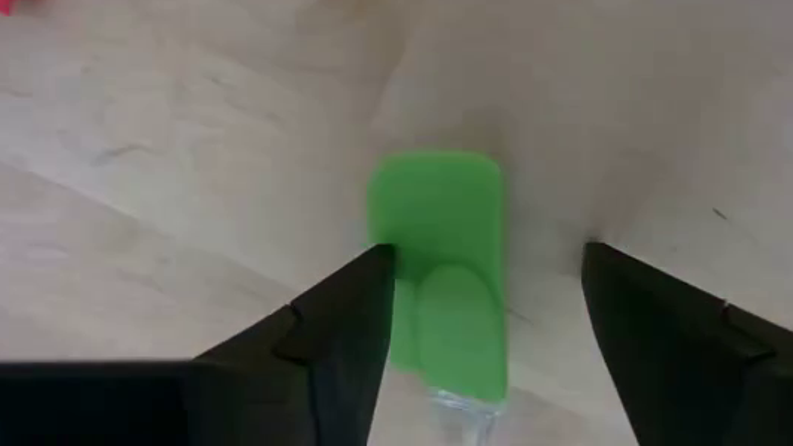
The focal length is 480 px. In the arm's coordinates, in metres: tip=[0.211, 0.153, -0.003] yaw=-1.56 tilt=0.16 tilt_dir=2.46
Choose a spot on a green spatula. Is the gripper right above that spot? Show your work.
Green spatula: pixel (441, 267)
Where the gripper would land: (487, 261)
Error right in the image ≈ -0.010 m
Error up in the image ≈ 0.002 m
Image right, in the arm's axes = (cos(yaw), sin(yaw)) = (cos(-1.56), sin(-1.56)) = (0.011, -1.000)
Image up, in the arm's axes = (-sin(yaw), cos(yaw)) = (1.000, 0.011)
Move = error right · image right + error up · image up = -0.010 · (0.011, -1.000) + 0.002 · (1.000, 0.011) = (0.002, 0.010) m
Target = tip + move = (0.211, 0.153) + (0.002, 0.010) = (0.213, 0.163) m
Distance to move = √(0.002² + 0.010²) = 0.010 m
Lined up (within 0.02 m)? 0.010 < 0.02, so yes
